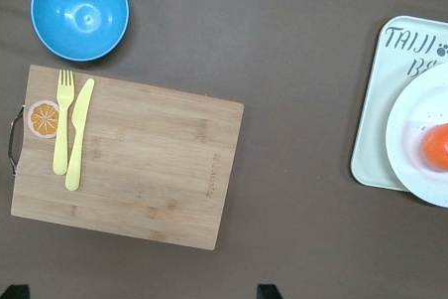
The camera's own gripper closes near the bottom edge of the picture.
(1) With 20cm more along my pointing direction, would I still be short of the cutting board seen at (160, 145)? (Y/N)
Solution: Y
